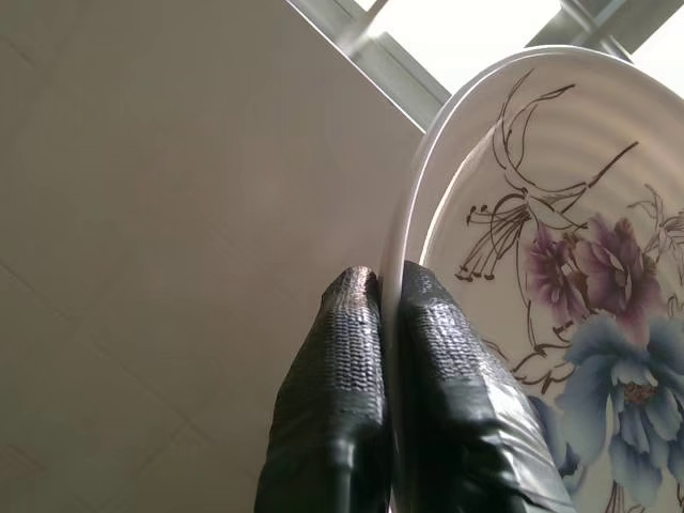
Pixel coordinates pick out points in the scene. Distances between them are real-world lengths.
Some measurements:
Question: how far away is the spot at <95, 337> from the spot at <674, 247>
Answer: 57 cm

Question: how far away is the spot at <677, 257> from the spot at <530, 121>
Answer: 8 cm

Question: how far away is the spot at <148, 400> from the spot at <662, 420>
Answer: 54 cm

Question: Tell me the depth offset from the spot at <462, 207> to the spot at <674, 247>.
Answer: 3 cm

